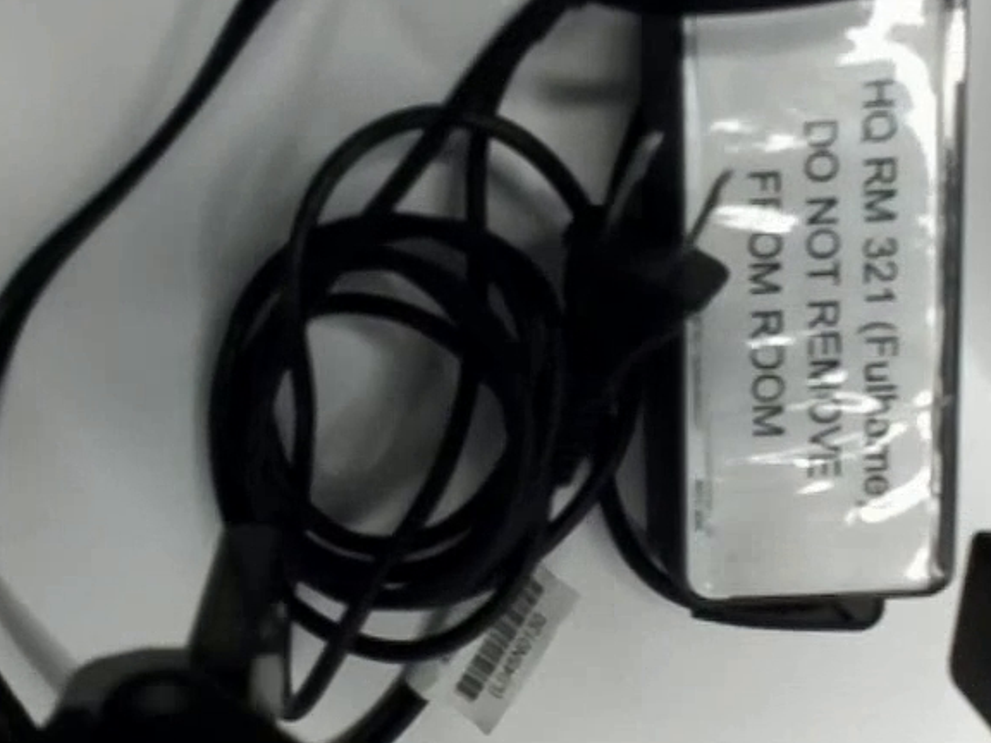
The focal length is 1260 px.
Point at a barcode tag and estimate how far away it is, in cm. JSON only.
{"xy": [477, 676], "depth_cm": 24.3}
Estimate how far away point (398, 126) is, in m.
0.21
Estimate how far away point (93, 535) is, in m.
0.25
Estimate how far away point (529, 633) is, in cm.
24.1
